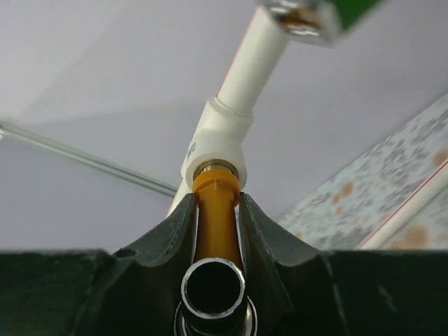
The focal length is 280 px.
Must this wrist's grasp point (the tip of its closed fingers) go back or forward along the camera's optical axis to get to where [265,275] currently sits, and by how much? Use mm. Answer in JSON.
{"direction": "back", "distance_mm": 83}

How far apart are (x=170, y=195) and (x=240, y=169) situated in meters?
0.779

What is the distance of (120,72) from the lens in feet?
1.967

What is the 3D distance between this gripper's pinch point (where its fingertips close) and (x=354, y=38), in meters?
0.441

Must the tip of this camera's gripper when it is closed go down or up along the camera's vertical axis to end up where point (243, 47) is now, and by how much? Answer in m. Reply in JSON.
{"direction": "up", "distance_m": 0.085}

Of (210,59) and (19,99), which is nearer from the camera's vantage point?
(210,59)

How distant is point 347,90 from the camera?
527mm

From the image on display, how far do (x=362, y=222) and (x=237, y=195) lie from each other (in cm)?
51.4

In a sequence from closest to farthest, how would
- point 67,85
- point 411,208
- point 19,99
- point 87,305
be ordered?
1. point 87,305
2. point 411,208
3. point 67,85
4. point 19,99

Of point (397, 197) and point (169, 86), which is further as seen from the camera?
point (169, 86)

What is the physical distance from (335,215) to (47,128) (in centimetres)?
84.4

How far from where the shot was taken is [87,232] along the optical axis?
77.8 cm

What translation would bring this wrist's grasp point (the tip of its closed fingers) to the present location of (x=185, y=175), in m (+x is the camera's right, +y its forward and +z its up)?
(-0.020, 0.012, 0.014)

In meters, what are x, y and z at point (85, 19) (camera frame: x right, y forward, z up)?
(-0.261, 0.516, 0.285)

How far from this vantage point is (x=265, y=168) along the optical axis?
0.762 metres

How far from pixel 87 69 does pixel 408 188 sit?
2.288 feet

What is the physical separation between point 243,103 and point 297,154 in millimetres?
558

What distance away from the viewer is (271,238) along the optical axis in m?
0.087

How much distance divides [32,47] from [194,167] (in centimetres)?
64.8

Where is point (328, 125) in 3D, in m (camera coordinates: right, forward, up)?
(0.233, 0.601, 0.097)

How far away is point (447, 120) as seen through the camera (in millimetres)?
462

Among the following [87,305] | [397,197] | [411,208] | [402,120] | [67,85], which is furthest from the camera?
[67,85]

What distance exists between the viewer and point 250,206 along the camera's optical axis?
0.124m

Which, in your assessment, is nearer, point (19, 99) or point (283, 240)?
point (283, 240)

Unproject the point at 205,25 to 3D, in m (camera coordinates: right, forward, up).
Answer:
(-0.031, 0.483, 0.254)

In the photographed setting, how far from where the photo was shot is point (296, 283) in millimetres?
48

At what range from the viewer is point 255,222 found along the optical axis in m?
0.103
